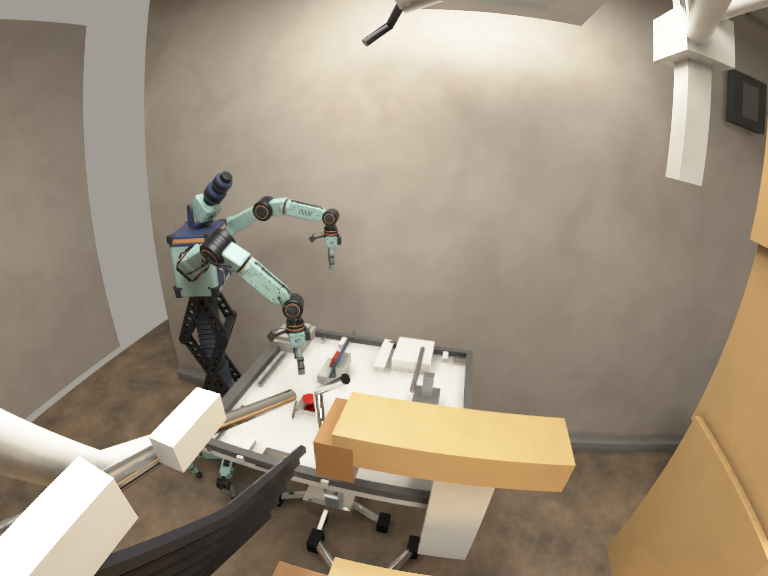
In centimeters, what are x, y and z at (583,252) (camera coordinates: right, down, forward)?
(107.2, -19.1, 184.8)

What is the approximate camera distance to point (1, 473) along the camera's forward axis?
0.675 ft

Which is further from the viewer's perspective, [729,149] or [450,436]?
[729,149]

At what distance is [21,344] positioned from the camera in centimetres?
199.0

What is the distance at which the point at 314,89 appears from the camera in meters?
1.827

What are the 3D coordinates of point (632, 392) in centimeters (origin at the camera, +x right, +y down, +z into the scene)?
(164.1, 69.0, 207.7)

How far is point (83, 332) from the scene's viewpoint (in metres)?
2.665

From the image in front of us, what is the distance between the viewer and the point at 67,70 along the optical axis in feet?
6.448

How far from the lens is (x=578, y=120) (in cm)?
160.5

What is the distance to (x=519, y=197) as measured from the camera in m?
1.825

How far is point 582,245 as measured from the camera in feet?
6.022

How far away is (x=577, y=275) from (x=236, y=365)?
2.395 metres

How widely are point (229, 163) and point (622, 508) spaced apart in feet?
10.509

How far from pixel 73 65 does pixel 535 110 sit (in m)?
3.466

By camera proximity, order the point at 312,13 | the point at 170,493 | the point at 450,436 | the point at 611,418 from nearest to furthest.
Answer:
the point at 450,436 < the point at 312,13 < the point at 170,493 < the point at 611,418

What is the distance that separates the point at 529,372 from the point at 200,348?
1.861 metres

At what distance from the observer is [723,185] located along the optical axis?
58.62 inches

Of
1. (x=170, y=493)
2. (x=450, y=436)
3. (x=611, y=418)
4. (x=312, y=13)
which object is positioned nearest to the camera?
(x=450, y=436)

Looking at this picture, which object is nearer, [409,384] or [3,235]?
[409,384]

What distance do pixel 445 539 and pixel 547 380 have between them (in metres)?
1.471

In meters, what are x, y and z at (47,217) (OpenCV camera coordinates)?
(-2.685, -0.563, 2.160)

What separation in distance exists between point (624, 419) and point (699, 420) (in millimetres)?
1936

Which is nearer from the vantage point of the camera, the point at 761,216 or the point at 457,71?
the point at 761,216
